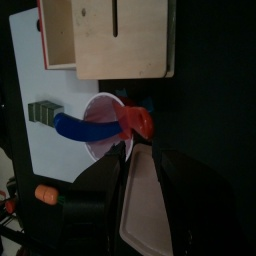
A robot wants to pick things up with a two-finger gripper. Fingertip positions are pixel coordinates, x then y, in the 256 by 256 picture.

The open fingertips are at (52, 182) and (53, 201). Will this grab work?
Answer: Yes

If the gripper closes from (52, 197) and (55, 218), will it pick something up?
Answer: No

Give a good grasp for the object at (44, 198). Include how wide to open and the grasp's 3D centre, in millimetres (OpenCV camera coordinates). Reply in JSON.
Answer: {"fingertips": [[53, 206], [58, 181]], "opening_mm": 81, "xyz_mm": [-234, 158, 497]}

